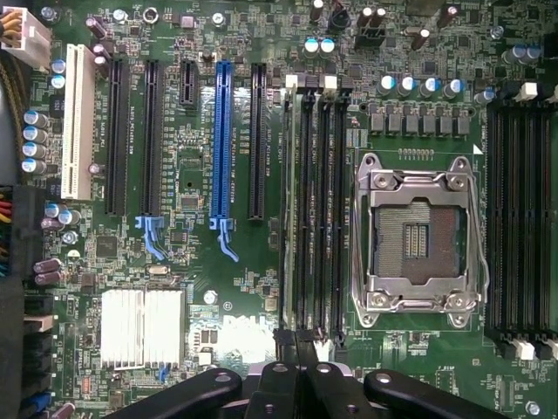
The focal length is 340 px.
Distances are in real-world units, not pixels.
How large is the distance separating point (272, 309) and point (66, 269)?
12.4cm

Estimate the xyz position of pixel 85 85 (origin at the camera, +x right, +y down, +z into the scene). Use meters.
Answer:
(-0.109, -0.073, 0.193)

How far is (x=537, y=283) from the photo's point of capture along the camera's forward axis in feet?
0.681

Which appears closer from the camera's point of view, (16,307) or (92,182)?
(16,307)

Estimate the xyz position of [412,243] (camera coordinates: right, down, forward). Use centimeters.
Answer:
(8.1, 1.8, 20.5)

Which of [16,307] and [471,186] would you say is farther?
[471,186]

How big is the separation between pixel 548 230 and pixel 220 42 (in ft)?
0.758

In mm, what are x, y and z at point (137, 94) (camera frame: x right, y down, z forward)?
(-85, -71, 205)

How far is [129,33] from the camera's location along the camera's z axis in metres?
0.205

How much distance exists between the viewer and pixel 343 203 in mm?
204

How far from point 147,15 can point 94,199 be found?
0.380 feet

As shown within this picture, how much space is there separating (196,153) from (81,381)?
15.1cm

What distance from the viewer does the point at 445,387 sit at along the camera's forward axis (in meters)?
0.207

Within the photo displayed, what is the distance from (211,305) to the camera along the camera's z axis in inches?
8.01

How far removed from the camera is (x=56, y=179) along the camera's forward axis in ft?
0.652

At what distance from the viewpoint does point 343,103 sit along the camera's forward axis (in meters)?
0.199

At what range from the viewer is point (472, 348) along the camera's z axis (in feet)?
0.681

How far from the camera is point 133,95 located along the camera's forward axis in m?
0.205

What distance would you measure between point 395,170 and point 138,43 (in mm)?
173

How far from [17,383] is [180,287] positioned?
3.60 inches
